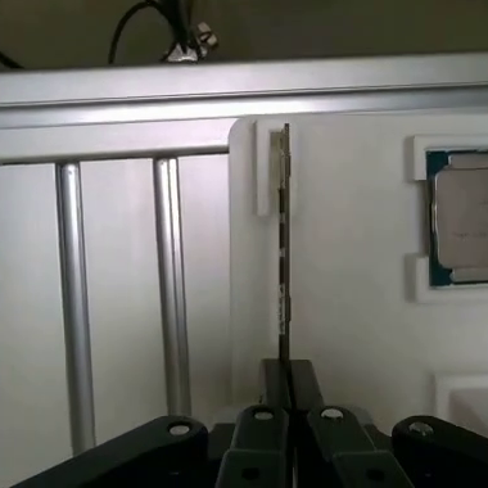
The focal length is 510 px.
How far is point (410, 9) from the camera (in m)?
1.088
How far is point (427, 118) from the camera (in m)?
0.205
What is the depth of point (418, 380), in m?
0.203
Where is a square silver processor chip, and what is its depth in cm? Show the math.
Location: (486, 208)
Endpoints: (486, 154), (486, 280)
Size in pixels = 280 - 154 = 126 px
Real size ≈ 4.9 cm
Distance from the camera = focal length × real size / size in pixels = 510 × 4.9 / 126 = 19.8 cm
